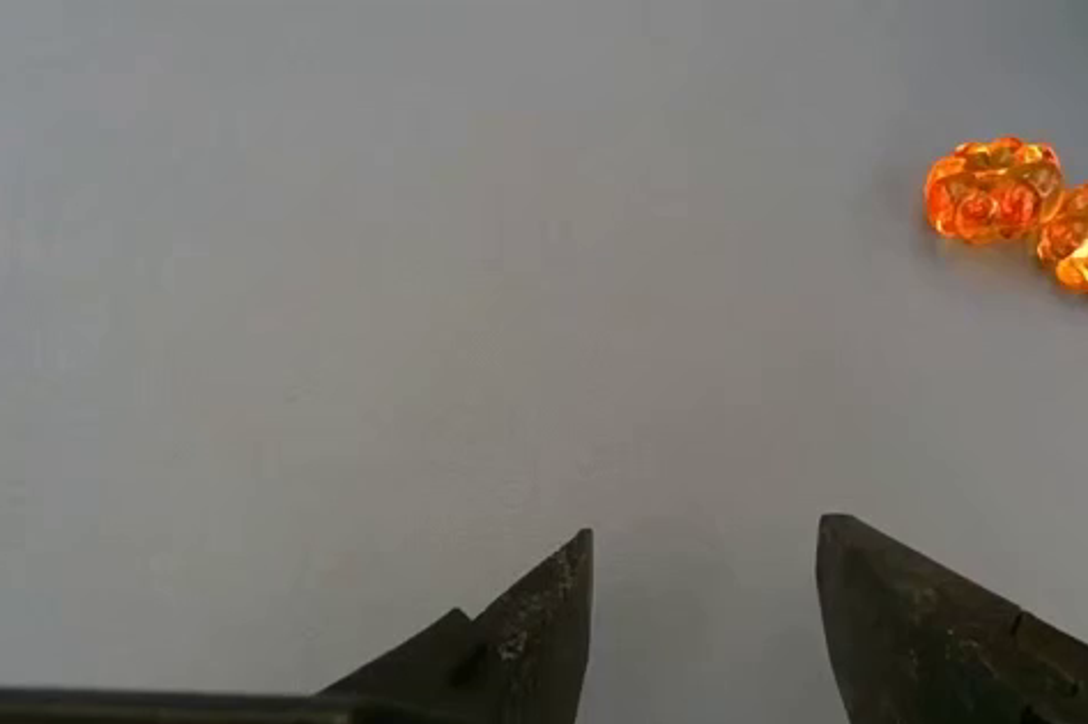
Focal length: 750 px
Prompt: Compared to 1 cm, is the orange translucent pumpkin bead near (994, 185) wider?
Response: Yes

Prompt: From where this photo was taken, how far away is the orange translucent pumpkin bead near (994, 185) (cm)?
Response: In camera coordinates, the orange translucent pumpkin bead near (994, 185) has a depth of 14.8 cm.

